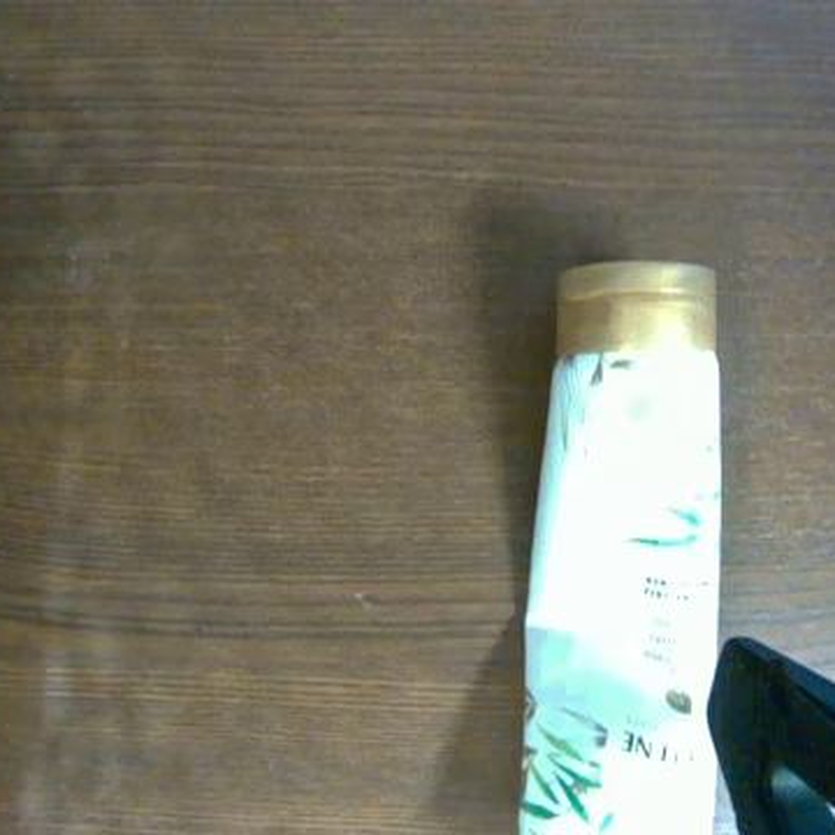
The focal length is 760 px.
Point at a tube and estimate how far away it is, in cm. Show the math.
Position in the image: (625, 576)
Edge pixels: (534, 547), (717, 550)
Size in pixels = √((717 − 534)² + (550 − 547)²) = 183 px
Physical size ≈ 5.5 cm
Depth = focal length × physical size / size in pixels = 760 × 5.5 / 183 = 22.8 cm
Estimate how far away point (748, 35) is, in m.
0.28
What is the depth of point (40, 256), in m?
0.28
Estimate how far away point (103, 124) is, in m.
0.28
